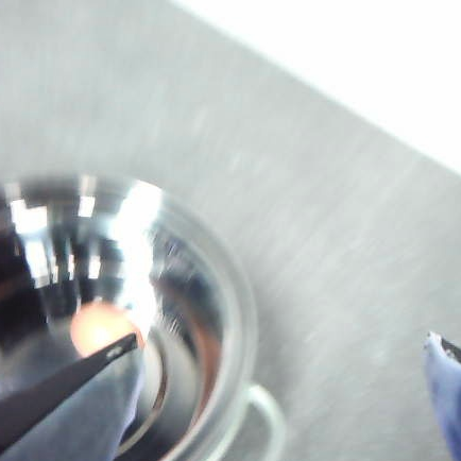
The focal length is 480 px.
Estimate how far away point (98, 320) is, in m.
0.386
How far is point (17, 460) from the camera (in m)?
0.069
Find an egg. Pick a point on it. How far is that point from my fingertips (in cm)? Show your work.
Where the fingertips would meet: pixel (284, 345), depth ≈ 13.4 cm
Egg: pixel (96, 327), depth ≈ 38.3 cm
Ahead = object depth - fingertip depth = 38.3 - 13.4 = 24.9 cm
Right of the fingertips ≈ -15.0 cm
Down from the fingertips ≈ 3.4 cm
Total distance = √(ahead² + right² + down²) = √(24.9² + (-15.0)² + 3.4²) = 29.3 cm
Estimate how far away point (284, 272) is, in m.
0.516
